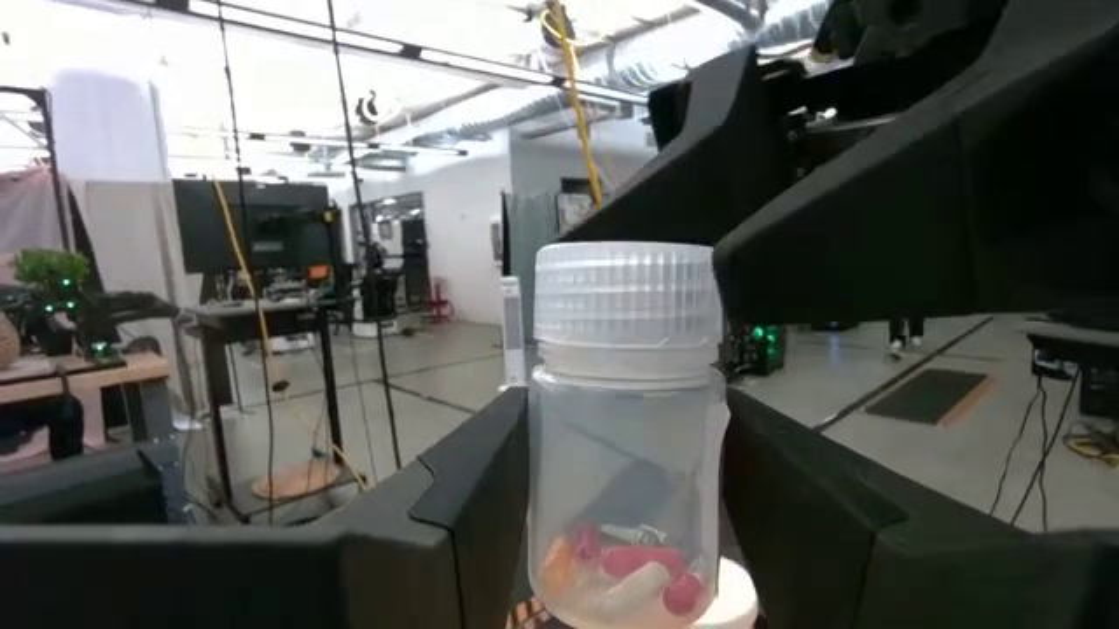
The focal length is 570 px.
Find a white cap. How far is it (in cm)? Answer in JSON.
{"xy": [626, 294], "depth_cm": 8.8}
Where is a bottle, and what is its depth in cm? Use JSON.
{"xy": [626, 404], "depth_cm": 8.9}
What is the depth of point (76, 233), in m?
2.261
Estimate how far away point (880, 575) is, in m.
0.055
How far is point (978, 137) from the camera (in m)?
0.082
